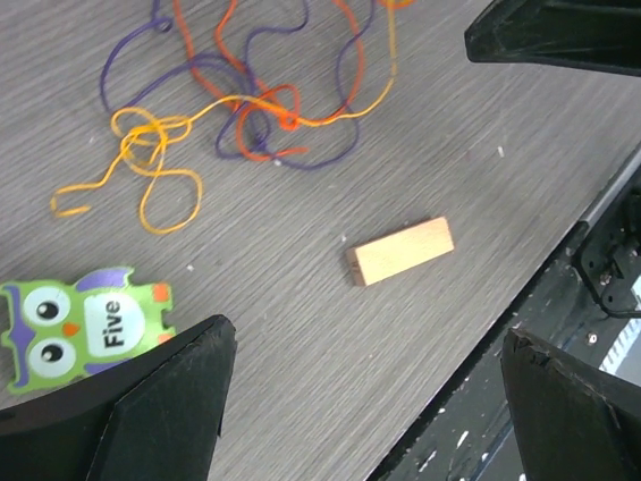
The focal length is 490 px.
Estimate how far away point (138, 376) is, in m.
0.095
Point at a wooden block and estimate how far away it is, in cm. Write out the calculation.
Position in the image: (421, 243)
Opposite edges: (394, 234), (407, 269)
Size in the image = √((407 - 394)² + (269 - 234)²) = 37 px
Actual size ≈ 2.4 cm
Distance = focal length · actual size / size in the image = 490 · 2.4 / 37 = 31.8 cm
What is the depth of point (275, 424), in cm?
28.5
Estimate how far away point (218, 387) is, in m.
0.132
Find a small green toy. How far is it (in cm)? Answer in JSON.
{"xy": [84, 326], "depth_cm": 22.1}
